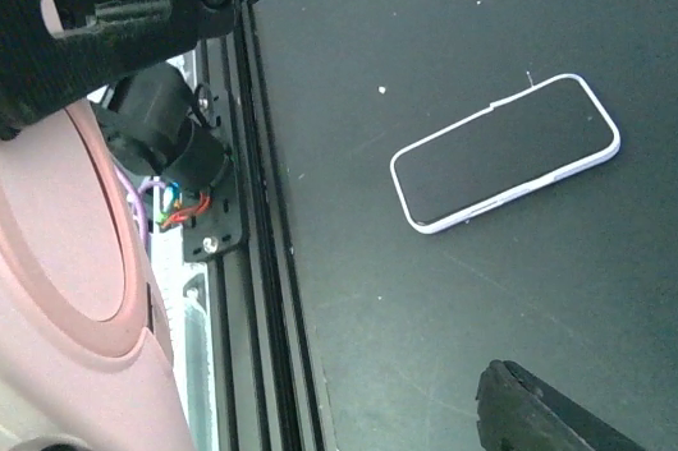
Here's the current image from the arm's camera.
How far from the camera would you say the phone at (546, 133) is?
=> 35.3 centimetres
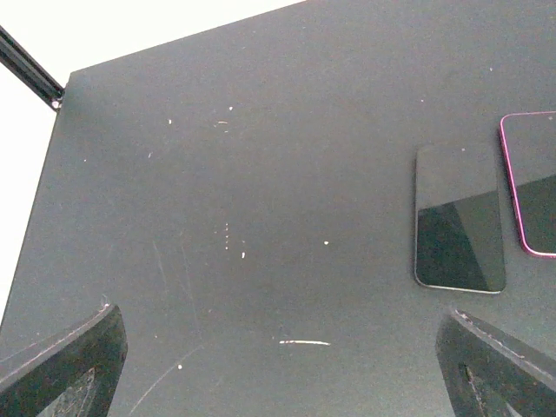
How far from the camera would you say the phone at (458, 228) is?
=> 30.2 centimetres
